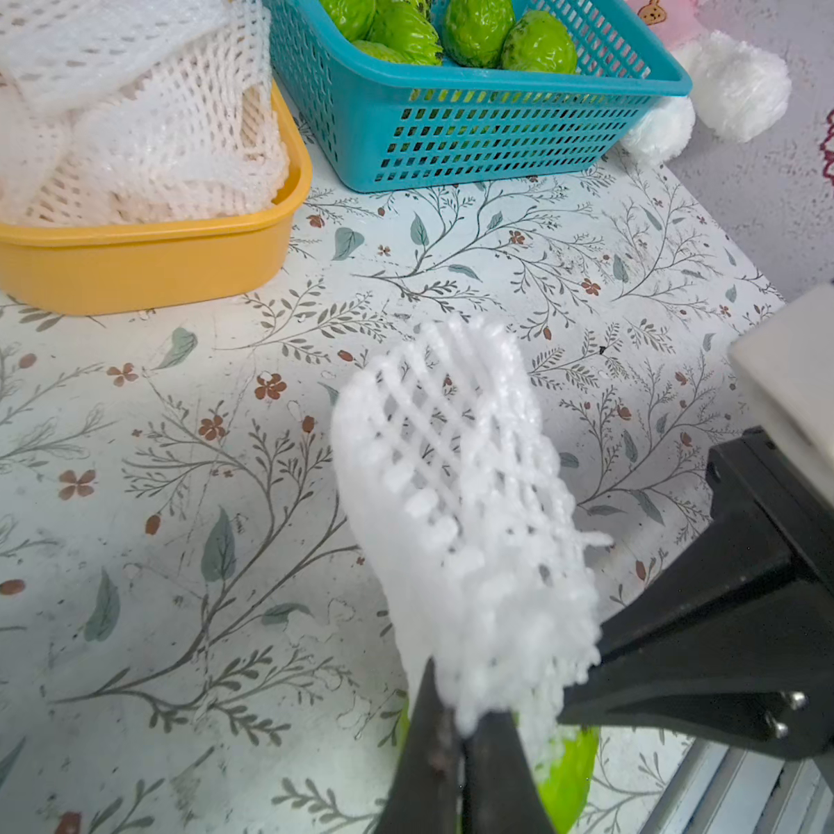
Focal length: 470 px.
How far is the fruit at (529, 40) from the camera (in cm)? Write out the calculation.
True size ≈ 6.2 cm
Endpoints: (506, 39), (573, 43)
Size in pixels = √((573 - 506)² + (43 - 39)²) = 67 px
Depth = focal length · true size / size in pixels = 470 · 6.2 / 67 = 43.5 cm
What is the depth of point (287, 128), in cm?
25.2
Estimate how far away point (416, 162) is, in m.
0.336
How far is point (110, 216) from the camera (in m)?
0.199
